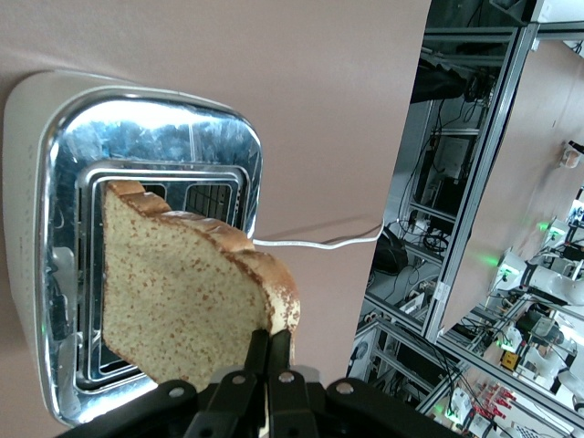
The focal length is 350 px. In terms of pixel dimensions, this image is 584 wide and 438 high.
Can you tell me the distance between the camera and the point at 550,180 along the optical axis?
190.4cm

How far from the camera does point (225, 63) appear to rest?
0.424 m

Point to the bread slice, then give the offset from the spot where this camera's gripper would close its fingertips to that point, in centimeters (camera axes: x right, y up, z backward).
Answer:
[182,301], offset (-4.8, 1.7, -2.1)

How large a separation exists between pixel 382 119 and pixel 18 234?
0.598 metres

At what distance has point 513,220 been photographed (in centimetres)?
166.5

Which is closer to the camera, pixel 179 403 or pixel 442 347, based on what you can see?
pixel 179 403

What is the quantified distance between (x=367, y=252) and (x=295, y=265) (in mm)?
231

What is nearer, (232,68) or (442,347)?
(232,68)

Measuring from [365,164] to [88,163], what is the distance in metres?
0.561

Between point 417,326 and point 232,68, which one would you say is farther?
point 417,326

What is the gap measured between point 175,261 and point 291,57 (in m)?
0.393

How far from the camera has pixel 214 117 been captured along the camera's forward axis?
0.239 metres

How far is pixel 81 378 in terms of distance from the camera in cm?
23.7

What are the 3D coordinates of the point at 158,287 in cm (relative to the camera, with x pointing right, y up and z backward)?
(-7.5, -3.7, -19.5)

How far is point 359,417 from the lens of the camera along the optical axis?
0.098m

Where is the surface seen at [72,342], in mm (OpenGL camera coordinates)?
(-143, -79, -226)

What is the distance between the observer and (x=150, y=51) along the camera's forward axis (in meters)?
0.362

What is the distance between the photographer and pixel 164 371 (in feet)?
0.655
